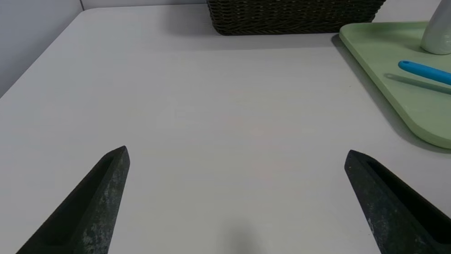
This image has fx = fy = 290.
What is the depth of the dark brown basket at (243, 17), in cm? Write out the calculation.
Physical size ≈ 23.4 cm
Edge pixels: (211, 17), (373, 17)
Size in the image = 373 - 211 = 162 px
Depth = focal length * physical size / size in the image = 290 * 23.4 / 162 = 41.9 cm
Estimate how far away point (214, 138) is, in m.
0.27
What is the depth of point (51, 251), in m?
0.07
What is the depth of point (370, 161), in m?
0.11
